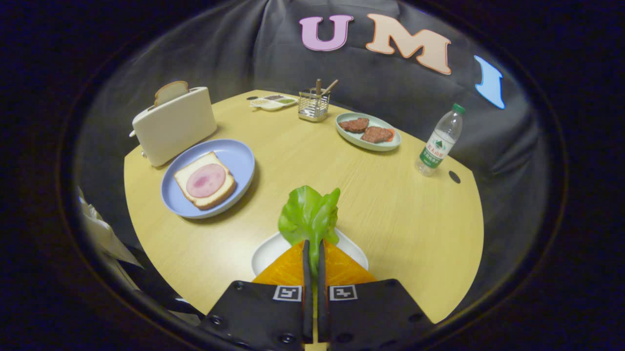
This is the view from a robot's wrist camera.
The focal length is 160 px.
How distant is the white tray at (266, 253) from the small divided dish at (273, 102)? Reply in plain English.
Straight line: 60.2 centimeters.
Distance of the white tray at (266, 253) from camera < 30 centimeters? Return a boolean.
true
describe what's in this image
A gripper holds a green leaf over a light wooden table set with a toaster, plates of food and a plastic bottle, with big letters on the dark cloth behind.
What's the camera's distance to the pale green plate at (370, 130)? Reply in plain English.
Estimated at 43.7 centimeters.
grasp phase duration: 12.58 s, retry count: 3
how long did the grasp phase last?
12.58 s
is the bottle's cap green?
yes, it's green
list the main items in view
toaster, bread with a pink slice, lettuce-like leaf, browned meat, bottle, wire basket, plates
